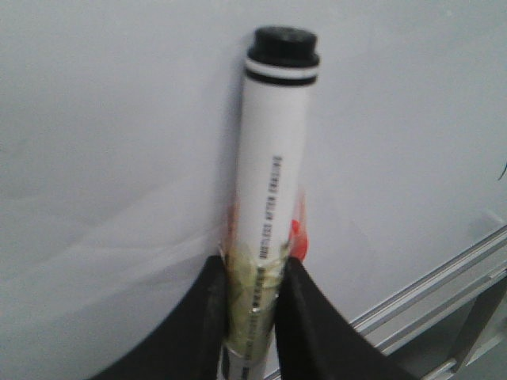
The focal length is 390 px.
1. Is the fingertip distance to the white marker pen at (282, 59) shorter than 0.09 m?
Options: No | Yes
Yes
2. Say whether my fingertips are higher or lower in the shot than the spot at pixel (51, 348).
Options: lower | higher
higher
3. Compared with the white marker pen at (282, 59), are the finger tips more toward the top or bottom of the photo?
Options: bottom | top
bottom
